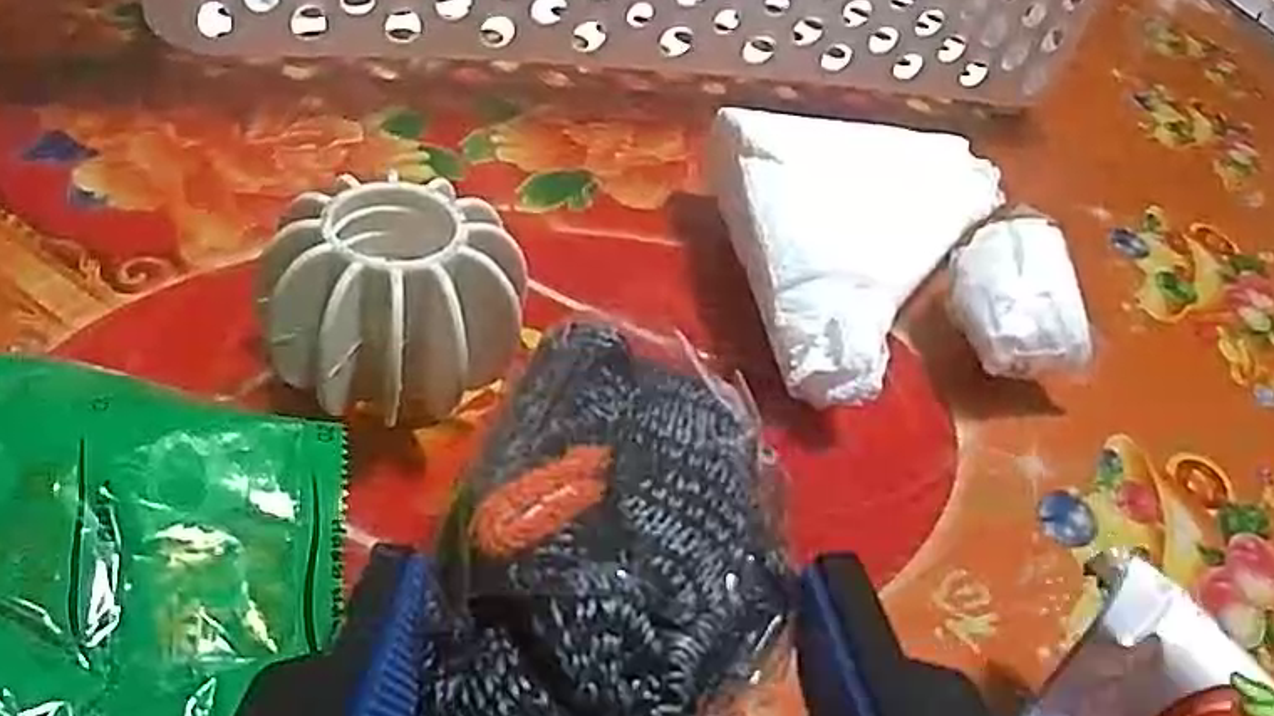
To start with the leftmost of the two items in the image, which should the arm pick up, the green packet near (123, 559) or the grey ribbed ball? The green packet.
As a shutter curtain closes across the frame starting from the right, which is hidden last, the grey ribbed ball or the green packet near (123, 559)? The green packet.
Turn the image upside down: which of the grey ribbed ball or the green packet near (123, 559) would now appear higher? The green packet.
